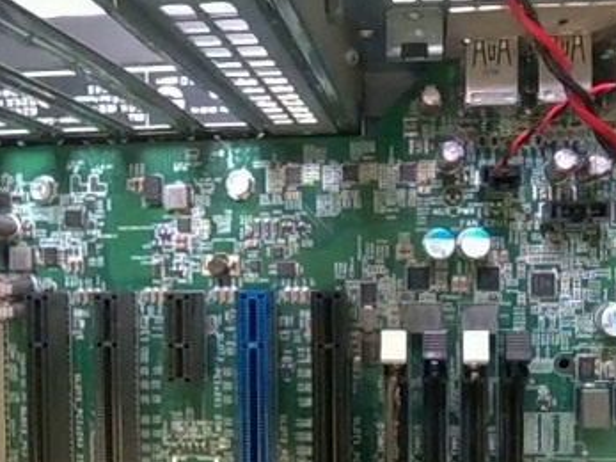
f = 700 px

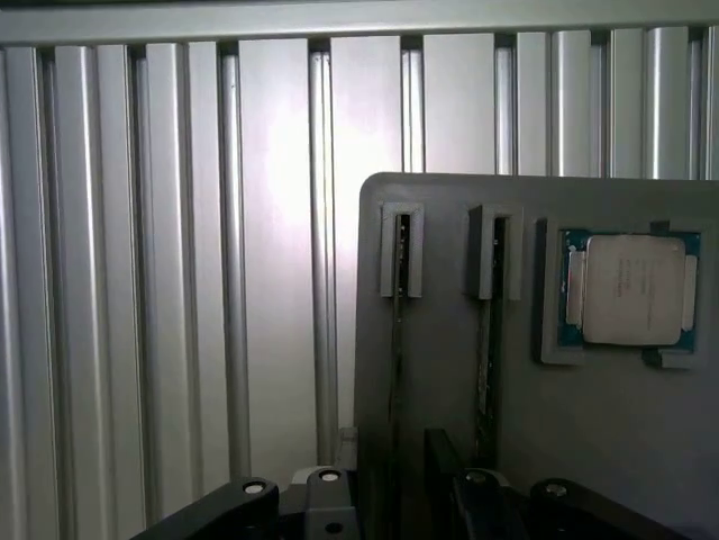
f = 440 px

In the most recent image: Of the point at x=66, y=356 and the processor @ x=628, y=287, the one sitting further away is the point at x=66, y=356.
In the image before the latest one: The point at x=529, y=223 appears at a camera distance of 187 mm.
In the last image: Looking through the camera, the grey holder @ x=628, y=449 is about 184 mm away.
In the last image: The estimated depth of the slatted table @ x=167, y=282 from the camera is 193 mm.
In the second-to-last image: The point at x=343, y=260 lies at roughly 195 mm from the camera.
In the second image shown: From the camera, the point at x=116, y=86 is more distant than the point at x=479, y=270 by 27 mm.
